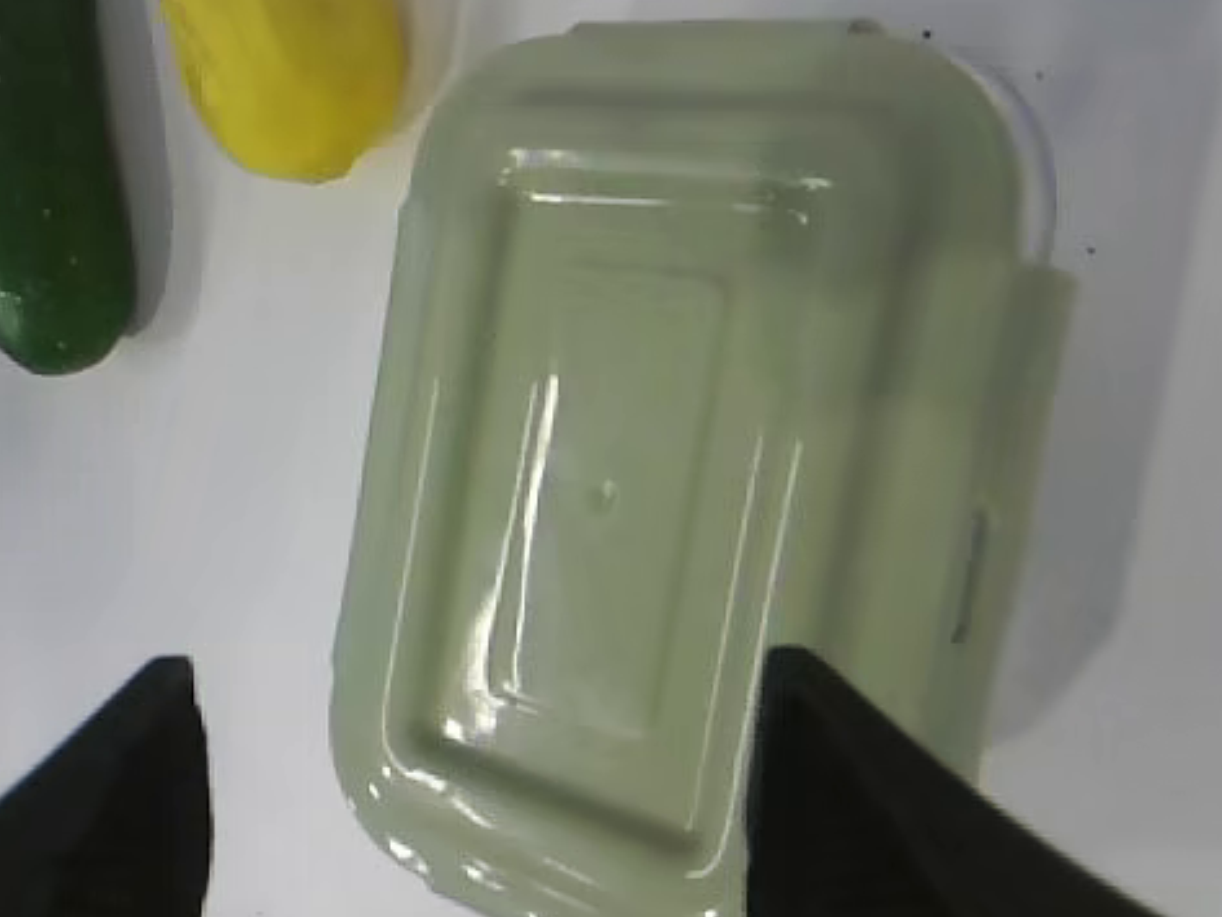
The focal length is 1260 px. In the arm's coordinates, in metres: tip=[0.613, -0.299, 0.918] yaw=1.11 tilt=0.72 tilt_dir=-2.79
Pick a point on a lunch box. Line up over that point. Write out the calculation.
Lunch box: at (683, 507)
Where the gripper would land: (849, 630)
Gap right in the image ≈ -0.009 m
Gap up in the image ≈ 0.022 m
Image right, in the arm's axes = (cos(yaw), sin(yaw)) = (cos(1.11), sin(1.11)) = (0.445, 0.896)
Image up, in the arm's axes = (-sin(yaw), cos(yaw)) = (-0.896, 0.445)
Move = gap right * image right + gap up * image up = -0.009 * (0.445, 0.896) + 0.022 * (-0.896, 0.445) = (-0.024, 0.002) m
New position = tip + move = (0.613, -0.299) + (-0.024, 0.002) = (0.589, -0.297) m
Length of the move = sqrt((-0.024)^2 + 0.002^2) = 0.024 m
Lined up already (within 0.02 m)? 0.024 >= 0.02, so no
